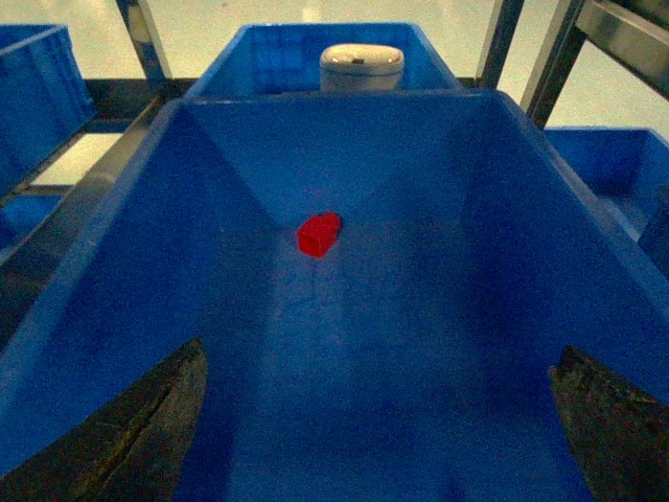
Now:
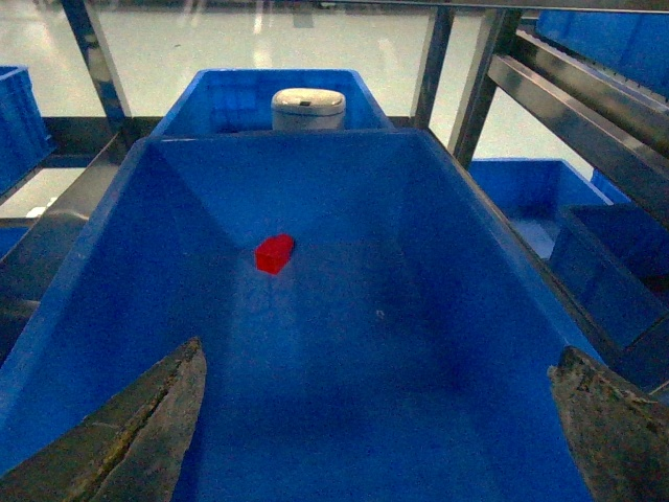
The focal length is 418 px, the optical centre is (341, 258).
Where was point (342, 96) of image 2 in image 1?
[400, 53]
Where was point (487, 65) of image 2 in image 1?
[577, 12]
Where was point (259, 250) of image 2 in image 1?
[302, 230]
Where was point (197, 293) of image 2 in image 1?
[232, 276]
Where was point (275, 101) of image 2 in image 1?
[324, 59]
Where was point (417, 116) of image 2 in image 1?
[484, 77]
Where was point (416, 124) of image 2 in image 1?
[485, 86]
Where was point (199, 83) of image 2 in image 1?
[241, 39]
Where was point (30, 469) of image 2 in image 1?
on the gripper
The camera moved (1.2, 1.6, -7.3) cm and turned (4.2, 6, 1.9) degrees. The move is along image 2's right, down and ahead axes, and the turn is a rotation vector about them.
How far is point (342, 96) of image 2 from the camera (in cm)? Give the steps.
In image 1: (400, 53)
Lens distortion: small
Without the rotation = (400, 53) rotated by (-4.2, -6, -1.9) degrees = (349, 90)
Shift in x = 349 − 342 = 7 px, too small to triangulate
Estimated depth ≈ 78.5 cm
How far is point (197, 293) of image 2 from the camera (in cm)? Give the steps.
In image 1: (232, 276)
Lens distortion: small
Without the rotation = (232, 276) rotated by (-4.2, -6, -1.9) degrees = (184, 313)
Shift in y = 313 − 293 = 20 px
Pixels from centre = 313 − 258 = 55 px
Depth = (focal length × move down − pixels from centre × move ahead) / shift = (418 × 1.6 − 55 × (-7.3)) / 20 = (668.8 − (-401.5)) / 20 = 1070.3 / 20 = 53.5 cm
